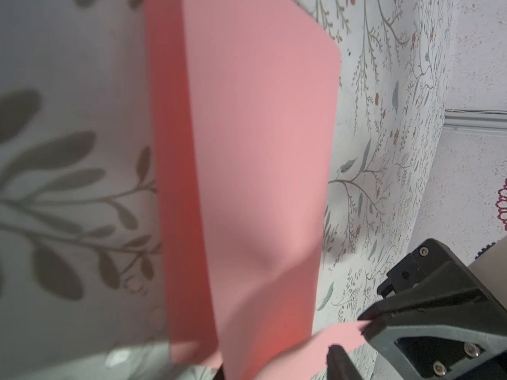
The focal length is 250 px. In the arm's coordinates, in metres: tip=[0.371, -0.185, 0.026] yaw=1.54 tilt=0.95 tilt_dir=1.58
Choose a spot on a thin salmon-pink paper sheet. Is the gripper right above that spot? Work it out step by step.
Thin salmon-pink paper sheet: pixel (245, 62)
Where the gripper would land: (237, 326)
Error right in the image ≈ 0.012 m
Error up in the image ≈ 0.093 m
Image right, in the arm's axes = (cos(yaw), sin(yaw)) = (cos(1.54), sin(1.54)) = (0.031, 1.000)
Image up, in the arm's axes = (-sin(yaw), cos(yaw)) = (-1.000, 0.031)
Move = error right × image right + error up × image up = 0.012 × (0.031, 1.000) + 0.093 × (-1.000, 0.031) = (-0.093, 0.015) m
Target = tip + move = (0.371, -0.185) + (-0.093, 0.015) = (0.278, -0.170) m
Distance to move = √((-0.093)² + 0.015²) = 0.094 m
Lined up (within 0.02 m)? 0.094 ≥ 0.02, so no
